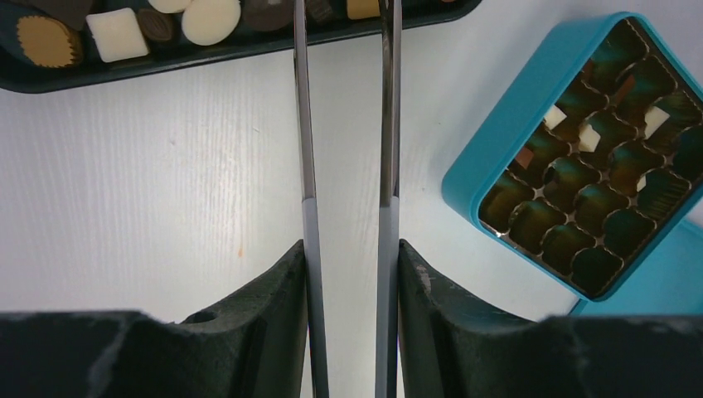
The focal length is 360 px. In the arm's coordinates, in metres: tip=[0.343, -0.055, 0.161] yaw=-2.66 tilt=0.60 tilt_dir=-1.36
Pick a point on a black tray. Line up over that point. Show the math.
Black tray: at (27, 79)
Going straight down, the gripper lands at: (320, 168)
Gap right in the image ≈ -0.179 m
Gap up in the image ≈ 0.069 m
Image right, in the arm's axes = (cos(yaw), sin(yaw)) = (cos(-2.66), sin(-2.66)) = (-0.886, -0.463)
Image up, in the arm's axes = (-sin(yaw), cos(yaw)) = (0.463, -0.886)
Move = gap right × image right + gap up × image up = -0.179 × (-0.886, -0.463) + 0.069 × (0.463, -0.886) = (0.191, 0.022) m
Goal = tip + move = (0.343, -0.055) + (0.191, 0.022) = (0.534, -0.033) m
Length of the move = √(0.191² + 0.022²) = 0.192 m
Lined up to begin with (within 0.02 m)? 0.192 ≥ 0.02, so no
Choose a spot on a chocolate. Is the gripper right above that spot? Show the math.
Chocolate: at (157, 26)
Going straight down, the gripper lands at: (320, 168)
Gap right in the image ≈ -0.101 m
Gap up in the image ≈ 0.100 m
Image right, in the arm's axes = (cos(yaw), sin(yaw)) = (cos(-2.66), sin(-2.66)) = (-0.886, -0.463)
Image up, in the arm's axes = (-sin(yaw), cos(yaw)) = (0.463, -0.886)
Move = gap right × image right + gap up × image up = -0.101 × (-0.886, -0.463) + 0.100 × (0.463, -0.886) = (0.136, -0.042) m
Goal = tip + move = (0.343, -0.055) + (0.136, -0.042) = (0.479, -0.097) m
Length of the move = √(0.136² + (-0.042)²) = 0.142 m
Lined up (within 0.02 m)? 0.142 ≥ 0.02, so no
